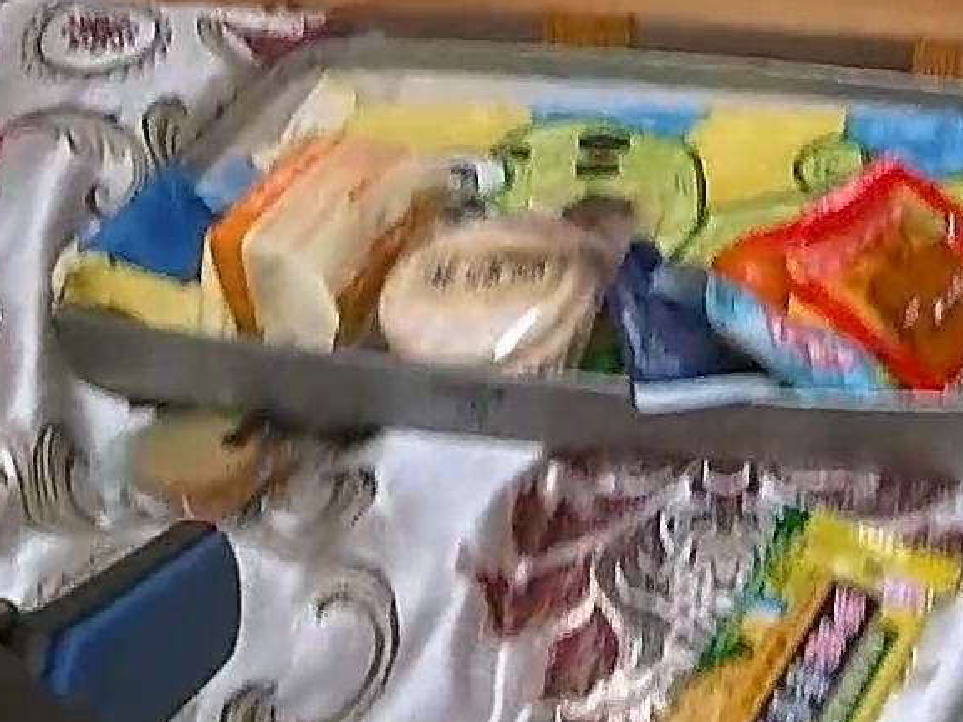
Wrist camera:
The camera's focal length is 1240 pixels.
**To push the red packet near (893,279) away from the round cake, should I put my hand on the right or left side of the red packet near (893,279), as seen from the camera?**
left

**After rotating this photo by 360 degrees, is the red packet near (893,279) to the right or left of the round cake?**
right

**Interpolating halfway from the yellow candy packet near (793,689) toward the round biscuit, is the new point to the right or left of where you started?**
left

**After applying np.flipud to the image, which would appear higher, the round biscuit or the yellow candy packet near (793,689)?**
the yellow candy packet

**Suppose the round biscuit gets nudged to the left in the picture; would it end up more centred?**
no

